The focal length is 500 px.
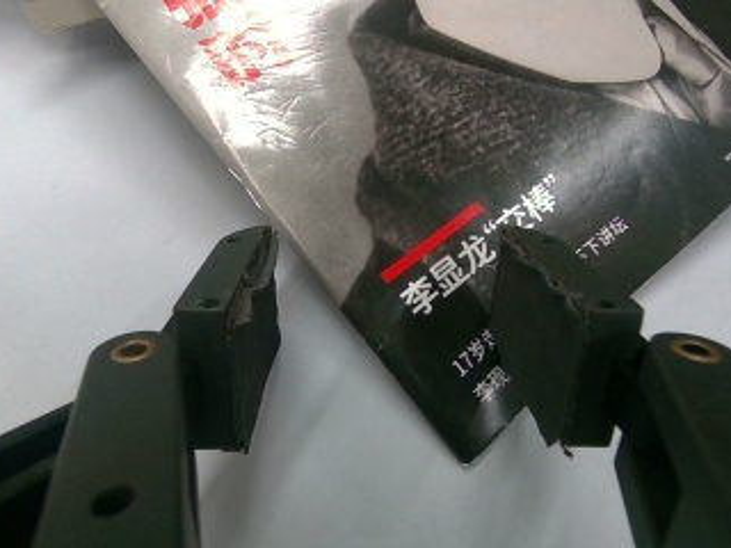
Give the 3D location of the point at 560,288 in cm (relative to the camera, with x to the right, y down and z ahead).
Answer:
(2.8, 0.2, 7.2)

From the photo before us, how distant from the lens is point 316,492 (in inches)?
3.71

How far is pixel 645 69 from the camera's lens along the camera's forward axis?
12.6cm

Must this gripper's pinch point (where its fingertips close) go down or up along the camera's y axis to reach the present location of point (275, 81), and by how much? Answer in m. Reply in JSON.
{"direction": "up", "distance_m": 0.044}

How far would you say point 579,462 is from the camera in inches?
4.07

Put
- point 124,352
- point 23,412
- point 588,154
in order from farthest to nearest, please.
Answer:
point 588,154 > point 23,412 > point 124,352

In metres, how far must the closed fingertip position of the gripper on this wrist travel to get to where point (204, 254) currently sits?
0.045

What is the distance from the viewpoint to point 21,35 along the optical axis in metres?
0.144

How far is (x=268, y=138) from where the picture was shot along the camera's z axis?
10.5cm

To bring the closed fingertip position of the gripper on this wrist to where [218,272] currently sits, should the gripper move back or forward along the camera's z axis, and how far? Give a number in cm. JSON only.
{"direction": "back", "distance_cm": 3.6}

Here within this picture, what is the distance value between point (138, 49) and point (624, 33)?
0.122m

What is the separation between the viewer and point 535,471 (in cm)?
10.2

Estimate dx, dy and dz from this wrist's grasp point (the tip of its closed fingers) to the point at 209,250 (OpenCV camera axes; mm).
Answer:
(-44, -8, 4)

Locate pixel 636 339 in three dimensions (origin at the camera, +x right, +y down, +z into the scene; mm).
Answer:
(35, 8, 65)

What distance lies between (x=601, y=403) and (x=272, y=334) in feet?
0.183

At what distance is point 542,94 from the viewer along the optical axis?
0.117 metres

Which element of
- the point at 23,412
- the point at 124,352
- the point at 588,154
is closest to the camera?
the point at 124,352

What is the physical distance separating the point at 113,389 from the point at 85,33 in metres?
0.138

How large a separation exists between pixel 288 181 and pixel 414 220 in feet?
0.090

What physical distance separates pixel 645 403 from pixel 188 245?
97mm

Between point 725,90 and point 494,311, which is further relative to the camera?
point 725,90

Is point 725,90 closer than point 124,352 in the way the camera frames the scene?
No

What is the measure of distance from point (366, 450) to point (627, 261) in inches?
2.74

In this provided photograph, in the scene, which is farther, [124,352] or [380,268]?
[380,268]

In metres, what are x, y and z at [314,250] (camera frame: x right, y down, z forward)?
(-0.010, -0.005, 0.101)

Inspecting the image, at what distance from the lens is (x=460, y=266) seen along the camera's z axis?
0.337 ft

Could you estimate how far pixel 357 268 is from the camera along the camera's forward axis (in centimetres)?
10.8
